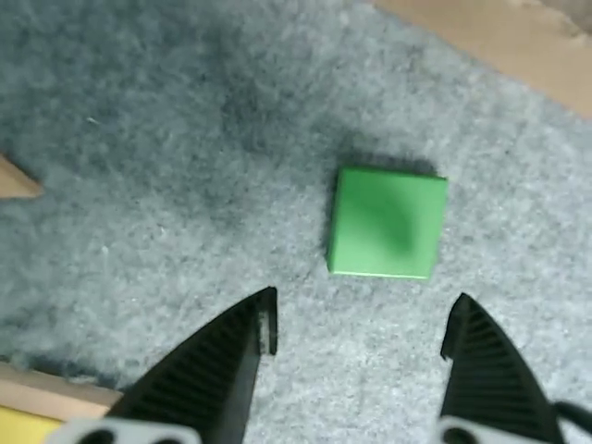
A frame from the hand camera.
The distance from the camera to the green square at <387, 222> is 5.6 inches.
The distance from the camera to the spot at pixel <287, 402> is 6.2 inches.
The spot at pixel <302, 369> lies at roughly 6.1 inches from the camera.
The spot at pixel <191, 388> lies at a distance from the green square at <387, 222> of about 3.3 inches.
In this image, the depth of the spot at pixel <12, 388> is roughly 5.5 inches.
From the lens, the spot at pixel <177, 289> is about 5.7 inches away.
